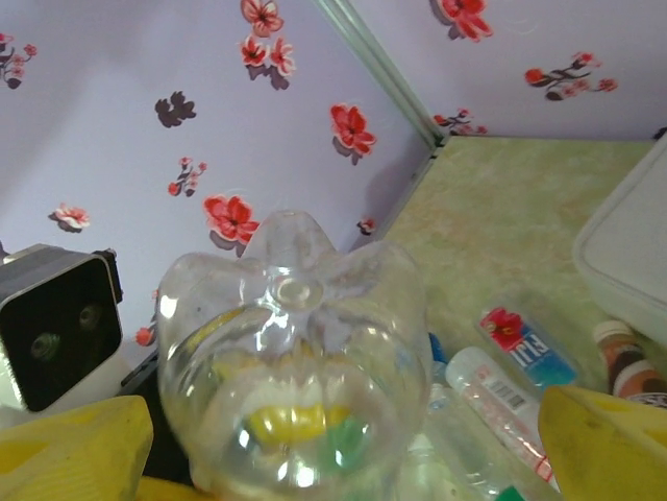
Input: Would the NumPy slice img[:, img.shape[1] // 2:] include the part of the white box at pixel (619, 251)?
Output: yes
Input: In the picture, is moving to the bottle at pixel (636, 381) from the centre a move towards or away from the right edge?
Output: towards
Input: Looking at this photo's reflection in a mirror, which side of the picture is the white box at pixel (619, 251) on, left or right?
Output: left
